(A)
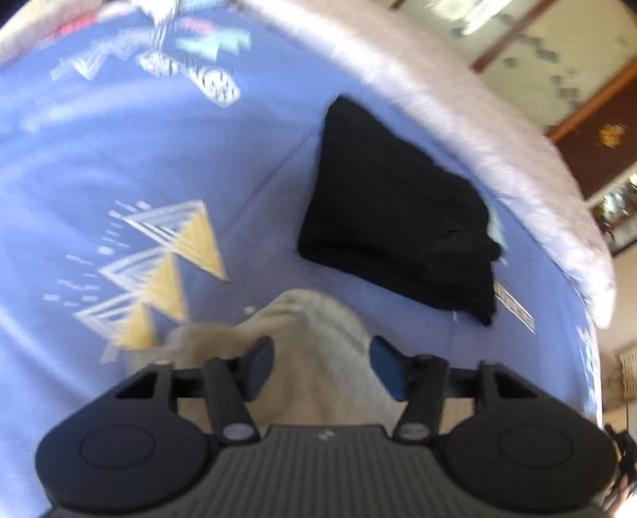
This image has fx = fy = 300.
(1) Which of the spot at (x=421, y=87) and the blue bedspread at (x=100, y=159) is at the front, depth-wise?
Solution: the blue bedspread at (x=100, y=159)
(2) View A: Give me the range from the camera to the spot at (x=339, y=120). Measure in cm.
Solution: 33.0 cm
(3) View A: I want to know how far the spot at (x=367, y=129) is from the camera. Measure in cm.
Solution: 32.1 cm
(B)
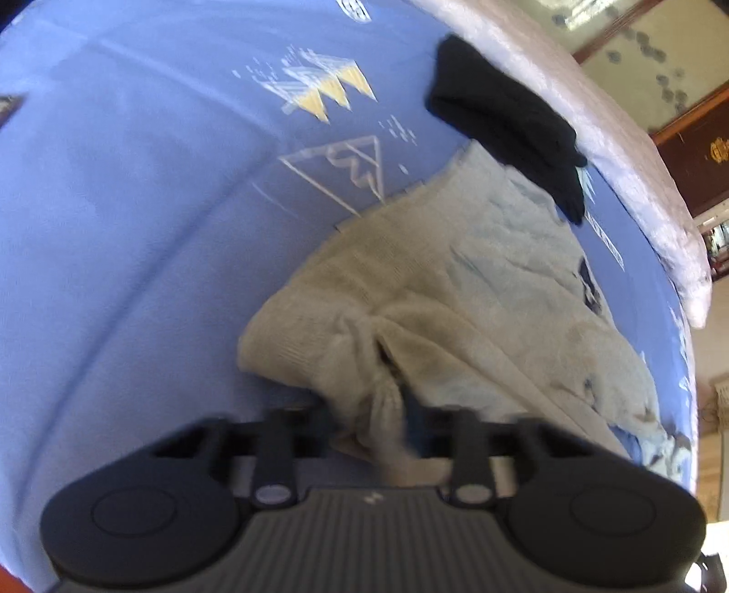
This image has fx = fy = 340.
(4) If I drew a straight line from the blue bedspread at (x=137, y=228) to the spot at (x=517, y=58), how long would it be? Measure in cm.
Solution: 78.2 cm
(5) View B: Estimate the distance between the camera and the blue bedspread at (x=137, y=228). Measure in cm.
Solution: 14.4 cm
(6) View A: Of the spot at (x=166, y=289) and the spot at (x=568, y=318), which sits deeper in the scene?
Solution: the spot at (x=568, y=318)
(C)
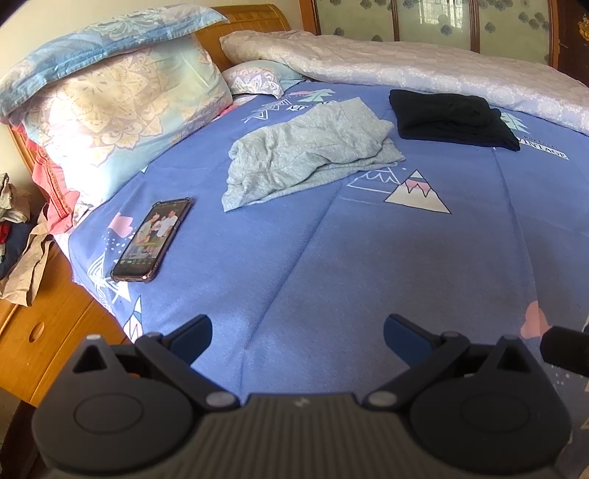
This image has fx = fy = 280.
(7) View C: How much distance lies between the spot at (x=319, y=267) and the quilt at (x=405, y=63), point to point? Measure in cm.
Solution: 91.8 cm
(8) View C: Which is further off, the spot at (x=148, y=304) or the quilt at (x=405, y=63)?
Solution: the quilt at (x=405, y=63)
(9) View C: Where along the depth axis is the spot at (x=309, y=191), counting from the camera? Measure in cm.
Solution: 36.8 cm
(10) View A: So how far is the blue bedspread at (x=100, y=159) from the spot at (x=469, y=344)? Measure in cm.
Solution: 41.2 cm
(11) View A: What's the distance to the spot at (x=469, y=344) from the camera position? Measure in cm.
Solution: 30.5 cm
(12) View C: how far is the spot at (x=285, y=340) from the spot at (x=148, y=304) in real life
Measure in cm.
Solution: 17.0 cm
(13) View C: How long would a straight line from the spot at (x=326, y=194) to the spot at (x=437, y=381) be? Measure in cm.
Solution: 31.3 cm
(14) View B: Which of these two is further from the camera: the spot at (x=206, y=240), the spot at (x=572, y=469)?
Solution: the spot at (x=206, y=240)
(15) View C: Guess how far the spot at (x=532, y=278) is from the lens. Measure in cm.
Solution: 21.8 cm
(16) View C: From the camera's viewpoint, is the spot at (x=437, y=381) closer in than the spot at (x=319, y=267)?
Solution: yes
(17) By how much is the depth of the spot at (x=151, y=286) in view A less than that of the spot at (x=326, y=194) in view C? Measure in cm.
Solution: 18.2 cm
